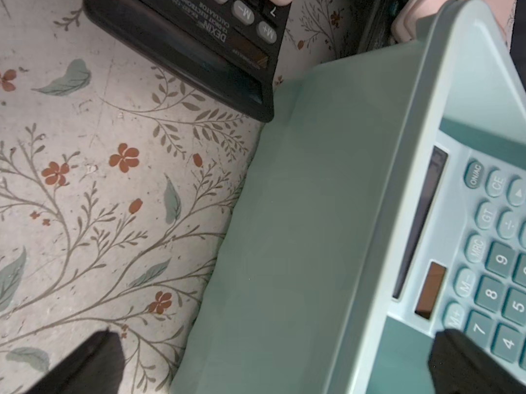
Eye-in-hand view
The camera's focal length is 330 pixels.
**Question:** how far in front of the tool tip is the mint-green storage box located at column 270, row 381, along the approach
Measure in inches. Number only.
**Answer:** 1.2

